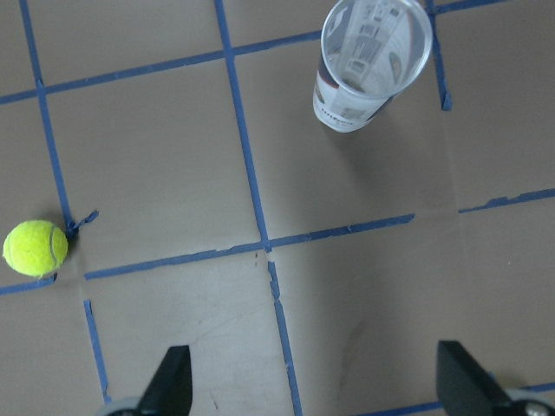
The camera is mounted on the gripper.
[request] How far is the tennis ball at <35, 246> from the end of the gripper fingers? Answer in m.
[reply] 0.414 metres
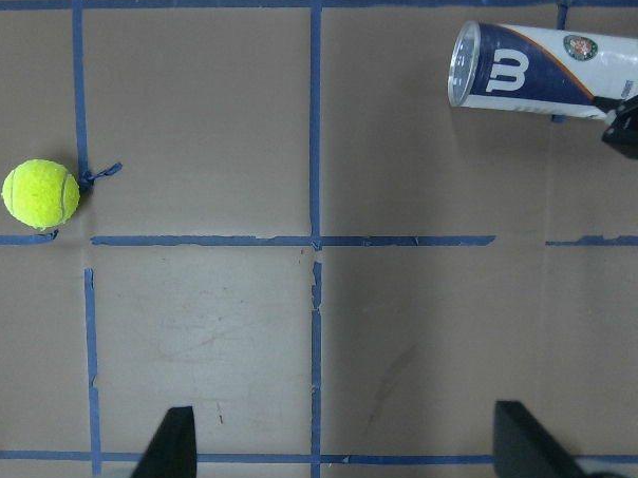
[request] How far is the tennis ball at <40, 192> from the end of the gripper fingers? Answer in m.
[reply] 0.403 metres
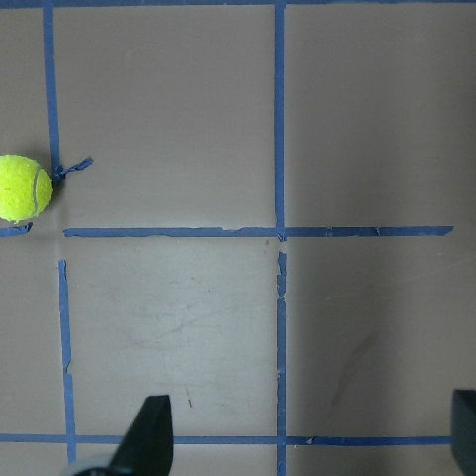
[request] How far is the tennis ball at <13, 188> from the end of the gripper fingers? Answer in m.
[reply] 0.397 metres
